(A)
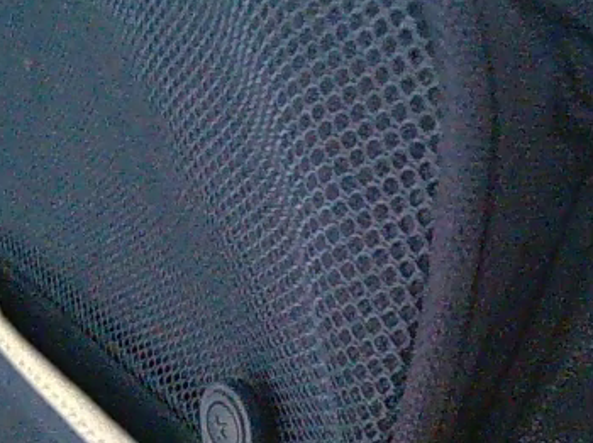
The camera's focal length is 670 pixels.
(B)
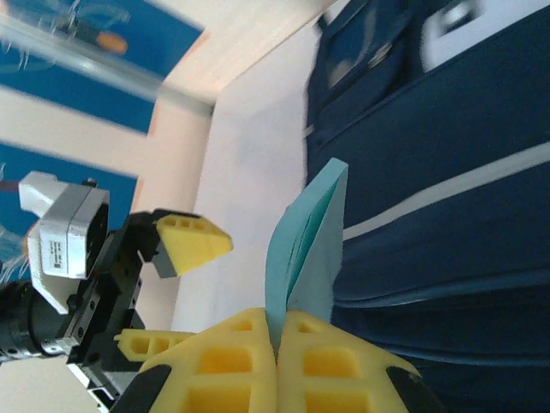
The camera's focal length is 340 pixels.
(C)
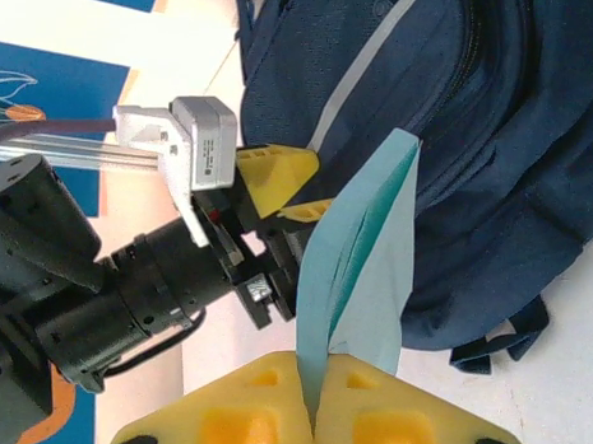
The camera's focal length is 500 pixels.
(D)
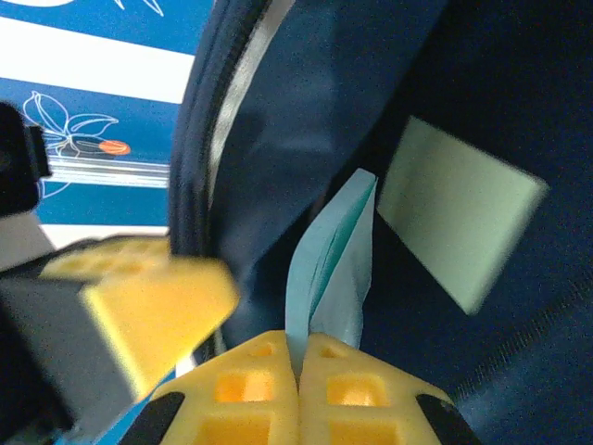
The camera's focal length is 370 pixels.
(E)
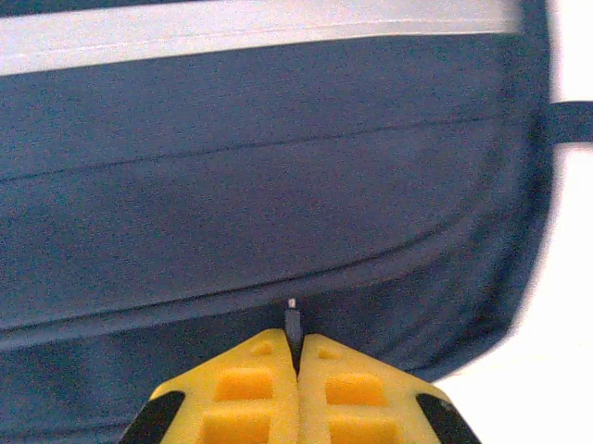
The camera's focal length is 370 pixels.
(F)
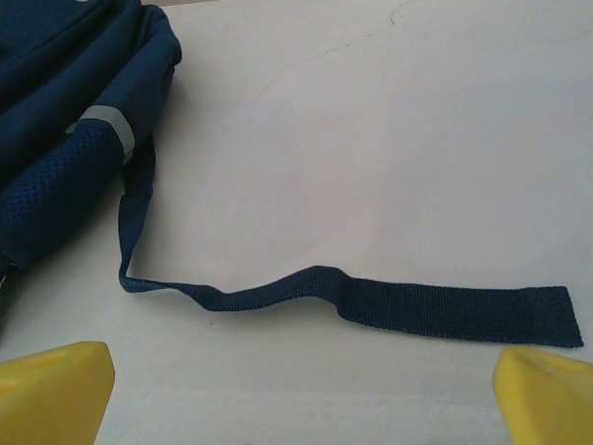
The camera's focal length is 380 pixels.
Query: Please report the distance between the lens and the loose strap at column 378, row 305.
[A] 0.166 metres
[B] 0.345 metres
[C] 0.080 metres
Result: A
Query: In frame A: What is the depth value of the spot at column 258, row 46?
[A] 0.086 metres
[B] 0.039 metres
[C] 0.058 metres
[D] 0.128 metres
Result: A
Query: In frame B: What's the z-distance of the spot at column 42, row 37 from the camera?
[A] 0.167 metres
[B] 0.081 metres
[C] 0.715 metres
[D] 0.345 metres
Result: C
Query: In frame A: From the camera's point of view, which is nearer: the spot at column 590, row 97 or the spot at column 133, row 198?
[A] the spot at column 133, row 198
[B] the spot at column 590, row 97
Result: B
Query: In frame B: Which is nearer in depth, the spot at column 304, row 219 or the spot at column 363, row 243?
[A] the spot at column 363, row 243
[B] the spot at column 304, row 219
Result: B
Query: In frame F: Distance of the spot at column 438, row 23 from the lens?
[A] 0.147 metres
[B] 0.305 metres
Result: B
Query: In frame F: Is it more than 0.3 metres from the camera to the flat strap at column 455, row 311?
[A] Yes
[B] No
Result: B
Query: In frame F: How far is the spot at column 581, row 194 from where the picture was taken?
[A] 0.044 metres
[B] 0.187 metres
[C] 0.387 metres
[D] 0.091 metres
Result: B
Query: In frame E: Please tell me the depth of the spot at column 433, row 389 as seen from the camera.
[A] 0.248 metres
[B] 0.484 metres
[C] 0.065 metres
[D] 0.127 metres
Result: C
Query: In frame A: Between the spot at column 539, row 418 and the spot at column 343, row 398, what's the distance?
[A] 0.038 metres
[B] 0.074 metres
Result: A
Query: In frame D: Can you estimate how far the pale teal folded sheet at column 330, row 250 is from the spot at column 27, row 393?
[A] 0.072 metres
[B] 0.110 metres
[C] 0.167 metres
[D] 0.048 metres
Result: B
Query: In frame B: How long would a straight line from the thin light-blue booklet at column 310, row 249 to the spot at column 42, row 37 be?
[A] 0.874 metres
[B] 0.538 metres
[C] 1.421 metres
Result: A
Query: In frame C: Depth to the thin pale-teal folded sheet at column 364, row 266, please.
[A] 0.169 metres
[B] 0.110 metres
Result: B
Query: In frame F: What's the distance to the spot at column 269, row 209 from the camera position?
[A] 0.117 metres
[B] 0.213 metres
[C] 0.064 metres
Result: B
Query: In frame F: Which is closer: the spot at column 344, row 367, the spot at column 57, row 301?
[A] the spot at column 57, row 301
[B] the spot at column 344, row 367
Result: B
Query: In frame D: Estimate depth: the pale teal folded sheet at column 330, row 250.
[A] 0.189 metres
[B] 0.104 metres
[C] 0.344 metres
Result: B
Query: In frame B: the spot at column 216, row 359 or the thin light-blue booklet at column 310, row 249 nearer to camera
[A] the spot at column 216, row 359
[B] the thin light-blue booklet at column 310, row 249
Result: A
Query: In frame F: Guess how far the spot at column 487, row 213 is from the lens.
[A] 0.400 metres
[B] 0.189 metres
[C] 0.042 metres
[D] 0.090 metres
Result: B
